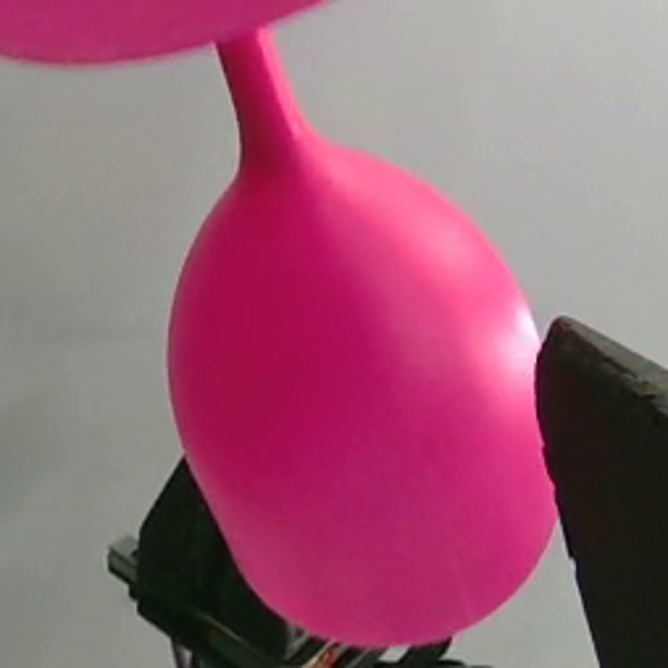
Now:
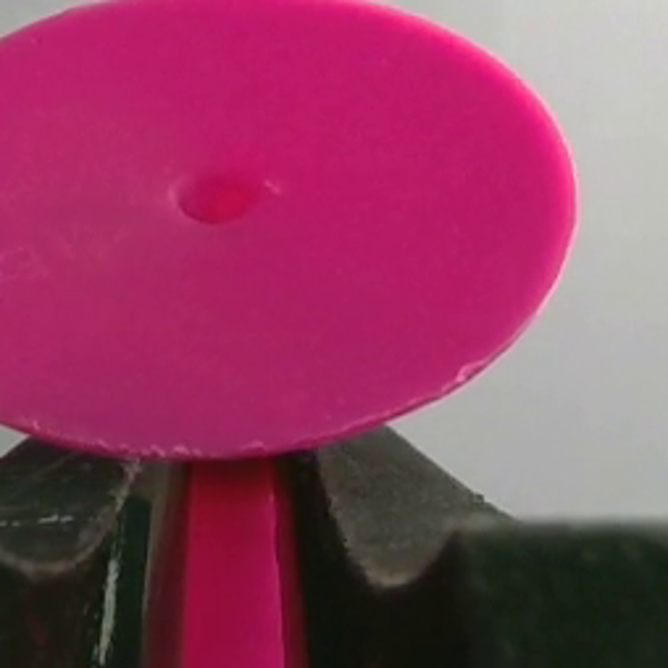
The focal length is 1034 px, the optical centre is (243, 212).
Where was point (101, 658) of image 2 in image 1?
on the gripper
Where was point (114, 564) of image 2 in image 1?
on the gripper
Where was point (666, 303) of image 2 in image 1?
out of view
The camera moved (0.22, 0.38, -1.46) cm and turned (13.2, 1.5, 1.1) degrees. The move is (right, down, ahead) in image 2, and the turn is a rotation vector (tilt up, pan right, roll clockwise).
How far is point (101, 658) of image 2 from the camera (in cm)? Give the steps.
Match in image 1: it moves with the camera, so can't triangulate
Depth ≈ 5.9 cm
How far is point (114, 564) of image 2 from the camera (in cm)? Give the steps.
Match in image 1: it moves with the camera, so can't triangulate
Depth ≈ 6.9 cm
